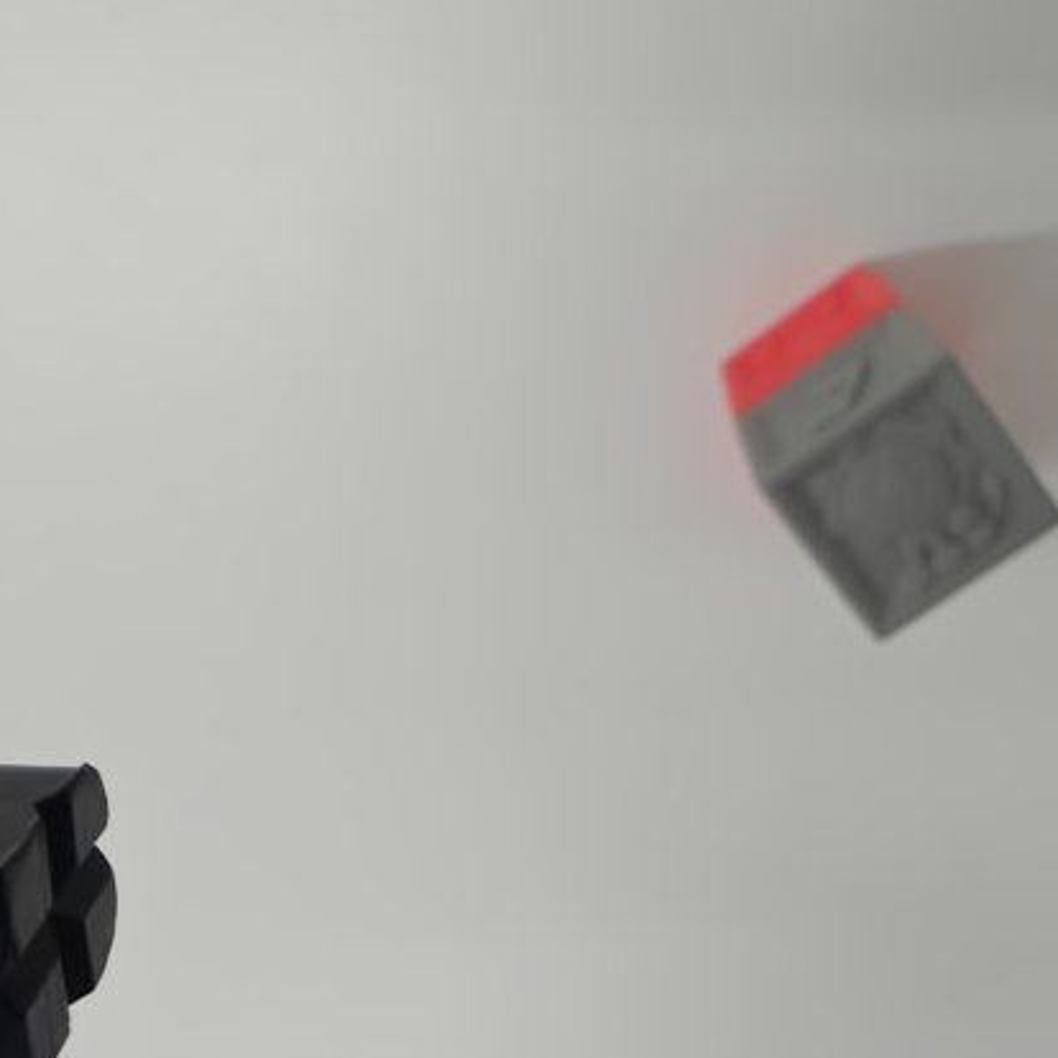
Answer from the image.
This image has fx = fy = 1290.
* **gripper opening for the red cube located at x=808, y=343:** 5.3 centimetres.
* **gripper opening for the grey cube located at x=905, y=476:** 5.4 centimetres.
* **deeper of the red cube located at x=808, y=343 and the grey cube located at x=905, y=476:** The red cube.
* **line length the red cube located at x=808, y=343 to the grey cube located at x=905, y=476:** 6.9 centimetres.
